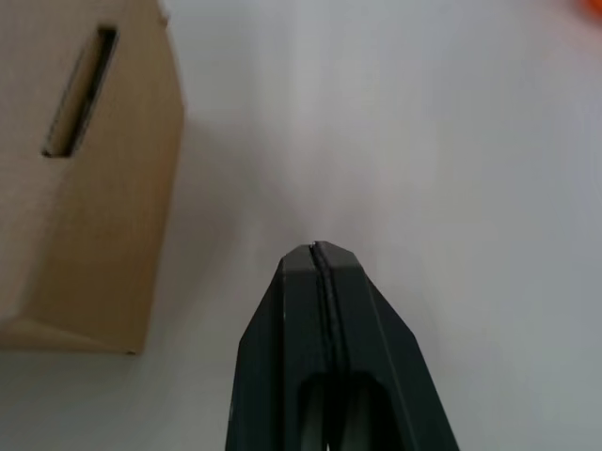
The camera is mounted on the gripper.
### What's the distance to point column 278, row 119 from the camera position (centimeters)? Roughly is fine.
approx. 14 cm

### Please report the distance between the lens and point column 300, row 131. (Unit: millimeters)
approx. 139 mm

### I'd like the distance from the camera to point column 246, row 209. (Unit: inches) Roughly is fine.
approx. 5 in

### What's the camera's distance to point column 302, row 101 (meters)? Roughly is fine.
approx. 0.15 m

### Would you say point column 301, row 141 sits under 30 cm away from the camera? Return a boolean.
true

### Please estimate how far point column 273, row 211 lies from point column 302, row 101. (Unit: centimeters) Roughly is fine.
approx. 5 cm

